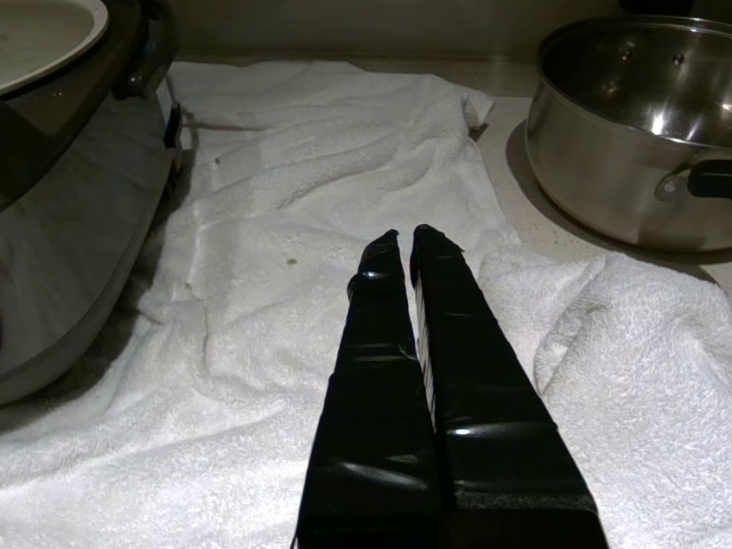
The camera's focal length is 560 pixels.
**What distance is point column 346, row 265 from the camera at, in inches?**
~16.7in.

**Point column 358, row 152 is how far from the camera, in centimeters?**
~52.8cm.

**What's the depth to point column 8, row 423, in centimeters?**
~33.9cm.

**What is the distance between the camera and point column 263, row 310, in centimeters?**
~39.1cm.

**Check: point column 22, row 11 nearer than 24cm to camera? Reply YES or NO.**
NO.

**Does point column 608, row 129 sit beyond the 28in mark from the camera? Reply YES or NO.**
NO.

